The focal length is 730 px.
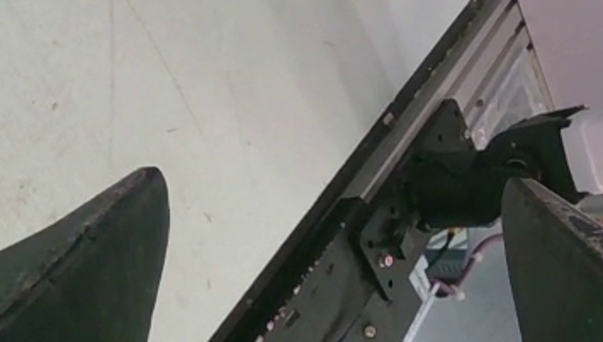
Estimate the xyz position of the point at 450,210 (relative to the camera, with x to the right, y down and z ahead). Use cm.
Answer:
(11.9, 3.0, 58.0)

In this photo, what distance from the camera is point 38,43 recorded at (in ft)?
1.224

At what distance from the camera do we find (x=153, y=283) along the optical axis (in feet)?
0.471

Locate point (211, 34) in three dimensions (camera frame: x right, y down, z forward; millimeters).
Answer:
(-57, -87, 462)

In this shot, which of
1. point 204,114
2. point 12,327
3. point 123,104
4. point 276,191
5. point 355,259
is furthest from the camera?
point 355,259

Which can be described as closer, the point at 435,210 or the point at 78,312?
the point at 78,312

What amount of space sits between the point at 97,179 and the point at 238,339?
0.142 metres

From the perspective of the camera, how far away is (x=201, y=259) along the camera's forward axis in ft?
1.473

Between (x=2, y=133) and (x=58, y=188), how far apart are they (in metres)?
0.040

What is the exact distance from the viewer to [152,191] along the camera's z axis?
0.455 ft

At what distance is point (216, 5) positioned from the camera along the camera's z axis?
0.467 m

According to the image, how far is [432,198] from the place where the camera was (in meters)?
0.587

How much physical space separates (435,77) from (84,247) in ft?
1.952

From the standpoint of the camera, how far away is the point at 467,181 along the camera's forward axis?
0.563 m

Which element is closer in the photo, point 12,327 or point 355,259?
point 12,327

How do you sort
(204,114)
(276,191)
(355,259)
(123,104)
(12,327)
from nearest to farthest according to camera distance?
(12,327) < (123,104) < (204,114) < (276,191) < (355,259)

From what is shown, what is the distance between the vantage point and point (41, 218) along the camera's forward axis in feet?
1.220

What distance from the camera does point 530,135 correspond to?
0.521m

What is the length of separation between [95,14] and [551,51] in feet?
1.960

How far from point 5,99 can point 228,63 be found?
0.501 ft

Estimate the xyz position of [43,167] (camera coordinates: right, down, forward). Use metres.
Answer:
(-0.129, -0.002, 0.374)

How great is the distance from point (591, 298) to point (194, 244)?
36.5 cm

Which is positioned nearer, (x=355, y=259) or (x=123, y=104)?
(x=123, y=104)
